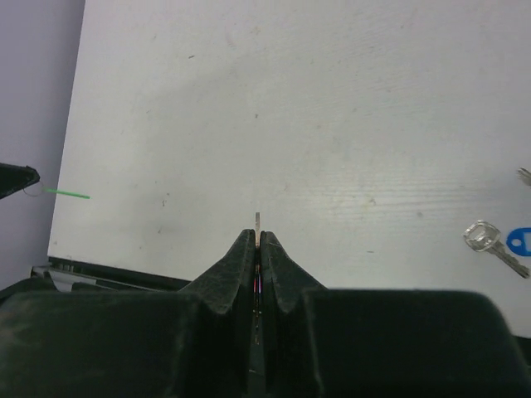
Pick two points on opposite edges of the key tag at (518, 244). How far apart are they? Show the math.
Real size: about 2.0 cm
Edge pixels: (518, 229), (518, 254)
Size in the image = 254 - 229 = 25 px
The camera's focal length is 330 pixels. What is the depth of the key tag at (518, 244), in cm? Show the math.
Distance from the camera = focal length * real size / size in the image = 330 * 2.0 / 25 = 26.4 cm
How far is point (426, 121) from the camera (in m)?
0.308
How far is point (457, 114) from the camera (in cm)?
29.4
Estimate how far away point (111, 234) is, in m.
0.571
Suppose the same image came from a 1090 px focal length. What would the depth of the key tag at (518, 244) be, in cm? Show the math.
Distance from the camera = focal length * real size / size in the image = 1090 * 2.0 / 25 = 87.2 cm
